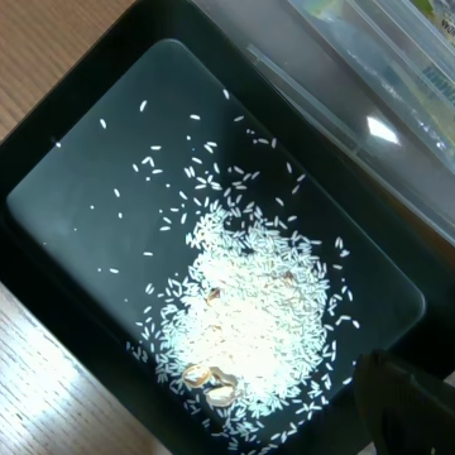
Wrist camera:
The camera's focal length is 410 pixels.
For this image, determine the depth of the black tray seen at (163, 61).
About 26.1 cm.
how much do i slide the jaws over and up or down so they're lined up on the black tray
Left 0.6 cm, up 5.3 cm.
